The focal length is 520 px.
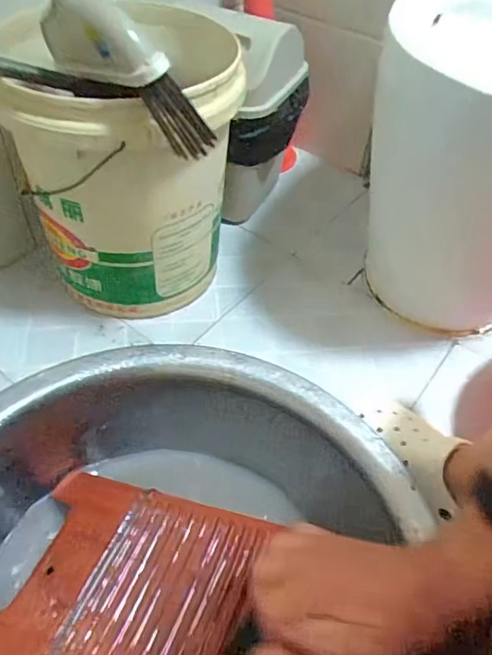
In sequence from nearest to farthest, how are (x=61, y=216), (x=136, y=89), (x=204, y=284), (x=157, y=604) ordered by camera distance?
(x=157, y=604) → (x=136, y=89) → (x=61, y=216) → (x=204, y=284)

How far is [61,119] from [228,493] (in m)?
0.458

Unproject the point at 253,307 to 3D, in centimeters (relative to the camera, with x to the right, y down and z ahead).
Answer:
(1.2, -3.4, 86.0)

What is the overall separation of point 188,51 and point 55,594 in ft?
2.413

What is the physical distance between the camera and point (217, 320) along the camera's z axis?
2.707 feet

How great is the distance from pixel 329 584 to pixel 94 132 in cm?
48.0

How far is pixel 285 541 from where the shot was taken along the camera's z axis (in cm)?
39.1

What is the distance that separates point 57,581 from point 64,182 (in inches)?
17.22

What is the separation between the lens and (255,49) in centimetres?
87.3

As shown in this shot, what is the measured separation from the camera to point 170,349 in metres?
0.585

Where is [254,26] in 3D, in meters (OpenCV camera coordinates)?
(0.014, -0.503, 0.861)

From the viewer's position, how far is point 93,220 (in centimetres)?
67.2

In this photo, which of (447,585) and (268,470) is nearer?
(447,585)

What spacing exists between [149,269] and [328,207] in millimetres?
487

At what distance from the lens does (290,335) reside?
2.762 ft

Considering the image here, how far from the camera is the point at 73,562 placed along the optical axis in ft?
1.667

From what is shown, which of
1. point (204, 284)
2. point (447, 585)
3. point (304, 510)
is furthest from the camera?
point (204, 284)

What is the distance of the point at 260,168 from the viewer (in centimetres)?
95.2

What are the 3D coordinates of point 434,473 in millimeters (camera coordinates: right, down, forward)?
(203, 158, 574)

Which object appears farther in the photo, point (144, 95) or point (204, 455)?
point (204, 455)

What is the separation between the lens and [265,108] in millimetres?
818

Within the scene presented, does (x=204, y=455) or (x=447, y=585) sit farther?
(x=204, y=455)

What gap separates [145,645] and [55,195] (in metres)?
0.503
